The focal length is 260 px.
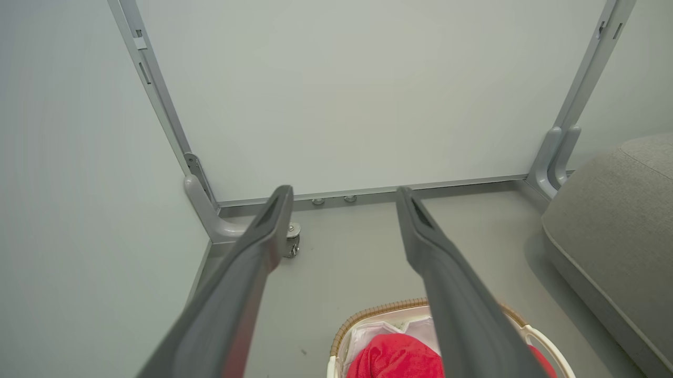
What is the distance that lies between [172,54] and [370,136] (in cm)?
44.9

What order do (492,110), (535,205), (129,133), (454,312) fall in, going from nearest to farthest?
(454,312) → (129,133) → (492,110) → (535,205)

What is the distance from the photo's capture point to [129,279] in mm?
338

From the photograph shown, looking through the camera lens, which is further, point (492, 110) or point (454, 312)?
point (492, 110)

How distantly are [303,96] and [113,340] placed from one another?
50.6 centimetres

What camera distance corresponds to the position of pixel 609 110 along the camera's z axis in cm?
67.4

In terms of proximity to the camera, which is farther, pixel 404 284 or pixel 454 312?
pixel 404 284

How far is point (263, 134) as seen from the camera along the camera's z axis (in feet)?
1.966

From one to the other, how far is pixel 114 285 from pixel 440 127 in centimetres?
69.1

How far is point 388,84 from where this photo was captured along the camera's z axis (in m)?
0.566

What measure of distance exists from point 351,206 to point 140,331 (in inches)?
22.43

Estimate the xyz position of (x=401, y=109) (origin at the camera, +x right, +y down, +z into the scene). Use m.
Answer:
(0.154, -0.166, 0.606)

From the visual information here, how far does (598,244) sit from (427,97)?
1.405ft

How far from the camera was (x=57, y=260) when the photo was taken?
0.241 meters

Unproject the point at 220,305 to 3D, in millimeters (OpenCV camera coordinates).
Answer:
(-28, 31, 61)

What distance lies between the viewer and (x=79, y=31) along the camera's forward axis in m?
0.279

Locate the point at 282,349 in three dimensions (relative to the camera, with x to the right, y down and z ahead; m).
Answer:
(-0.104, 0.326, 0.482)

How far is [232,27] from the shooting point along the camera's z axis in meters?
0.466

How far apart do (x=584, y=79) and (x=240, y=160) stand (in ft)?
2.909

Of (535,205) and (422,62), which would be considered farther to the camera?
(535,205)

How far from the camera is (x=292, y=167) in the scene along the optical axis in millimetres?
663

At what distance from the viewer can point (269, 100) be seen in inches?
21.85

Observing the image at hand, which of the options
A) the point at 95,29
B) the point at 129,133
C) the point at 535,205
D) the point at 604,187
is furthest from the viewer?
the point at 535,205
